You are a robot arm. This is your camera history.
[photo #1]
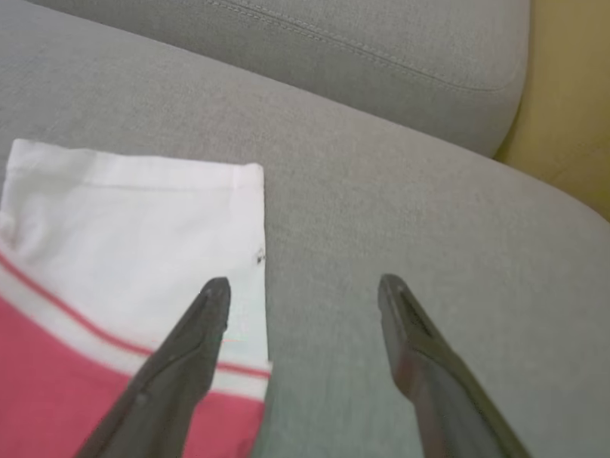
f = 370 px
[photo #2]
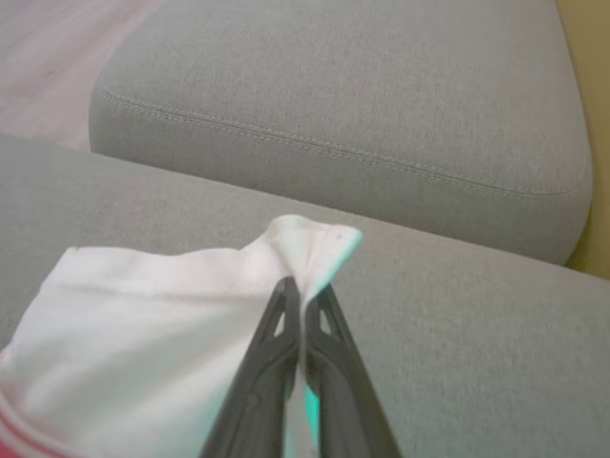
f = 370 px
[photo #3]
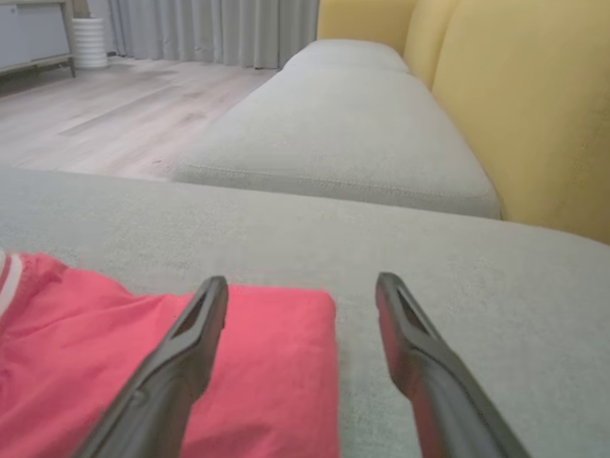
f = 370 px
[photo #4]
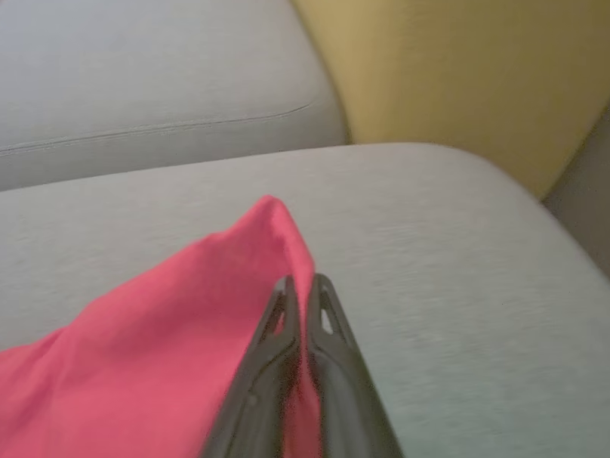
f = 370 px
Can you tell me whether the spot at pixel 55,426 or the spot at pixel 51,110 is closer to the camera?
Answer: spot at pixel 55,426
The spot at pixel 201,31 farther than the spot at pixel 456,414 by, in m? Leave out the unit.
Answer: 0.364
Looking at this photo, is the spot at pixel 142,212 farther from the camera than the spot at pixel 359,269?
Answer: yes
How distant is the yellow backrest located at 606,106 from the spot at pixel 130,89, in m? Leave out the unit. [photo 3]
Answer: 2.721
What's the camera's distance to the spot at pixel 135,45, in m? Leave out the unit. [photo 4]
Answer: 0.501
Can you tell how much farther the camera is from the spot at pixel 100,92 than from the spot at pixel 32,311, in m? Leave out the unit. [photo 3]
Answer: 2.237
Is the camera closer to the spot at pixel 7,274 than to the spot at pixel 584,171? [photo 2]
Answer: yes
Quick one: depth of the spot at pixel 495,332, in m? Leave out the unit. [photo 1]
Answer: 0.216
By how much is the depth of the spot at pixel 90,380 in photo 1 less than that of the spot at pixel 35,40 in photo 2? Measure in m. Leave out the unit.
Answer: 1.020
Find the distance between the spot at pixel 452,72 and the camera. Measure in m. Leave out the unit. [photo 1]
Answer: 0.370
